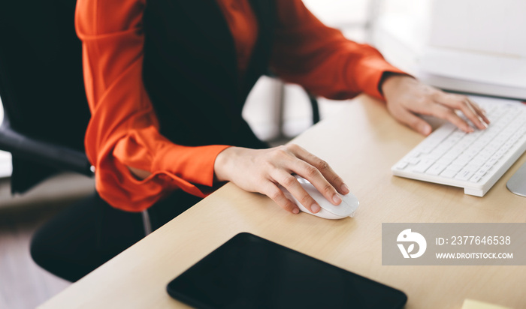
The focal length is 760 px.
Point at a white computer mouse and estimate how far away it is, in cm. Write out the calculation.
Location: (324, 203)
Edges: (281, 187), (354, 211)
Span in pixels = sqrt((354 - 281)**2 + (211 - 187)**2) = 77 px
True span ~ 9.5 cm
Distance from the camera = focal length * true span / span in pixels = 760 * 9.5 / 77 = 93.8 cm
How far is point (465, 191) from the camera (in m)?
0.99
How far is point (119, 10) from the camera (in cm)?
106.9
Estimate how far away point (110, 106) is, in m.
1.08
